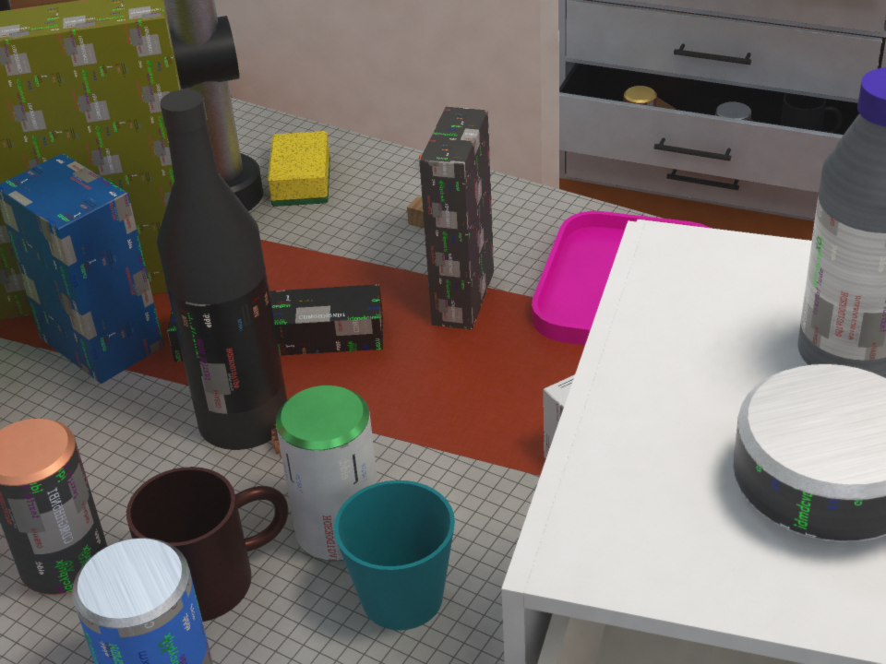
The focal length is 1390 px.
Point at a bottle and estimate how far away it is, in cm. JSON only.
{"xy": [217, 289], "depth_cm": 102.7}
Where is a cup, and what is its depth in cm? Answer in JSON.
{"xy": [396, 539], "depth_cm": 100.7}
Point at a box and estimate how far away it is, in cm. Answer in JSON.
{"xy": [81, 266], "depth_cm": 113.2}
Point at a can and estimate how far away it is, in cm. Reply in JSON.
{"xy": [46, 504], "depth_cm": 96.1}
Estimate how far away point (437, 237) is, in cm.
117.7
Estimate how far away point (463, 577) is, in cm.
101.3
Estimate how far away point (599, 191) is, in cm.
304.7
